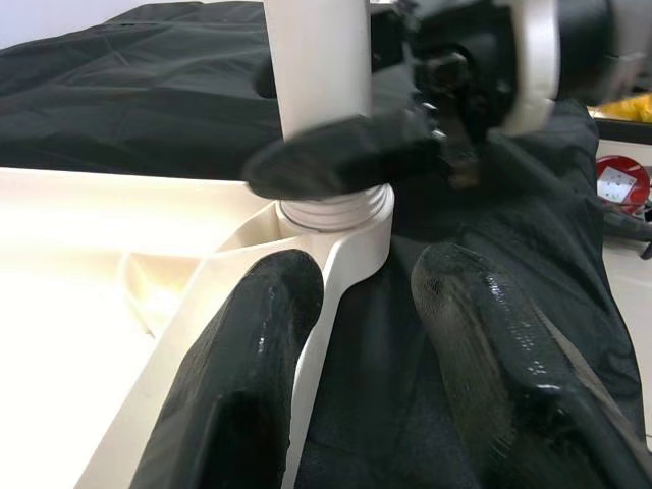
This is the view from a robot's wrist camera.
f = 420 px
Which is closer to where the photo was taken from, point (542, 122) or point (214, 378)?
[A] point (214, 378)
[B] point (542, 122)
[A]
Distance from point (122, 283) to point (542, 122)?
[A] 186 mm
[B] 108 mm
[A]
Estimate the camera's range to point (388, 196).
[A] 182 mm
[B] 259 mm
[C] 526 mm
[D] 369 mm
[A]
How do point (480, 286) and point (321, 413) compare, which is closer to the camera?
[A] point (321, 413)
[B] point (480, 286)
[B]
ok so point (626, 59) and point (122, 283), which one is further away from the camera in this shot
[A] point (626, 59)
[B] point (122, 283)
[B]
distance from point (321, 413) to point (388, 196)?
[A] 180 mm
[B] 48 mm
[C] 93 mm
[C]
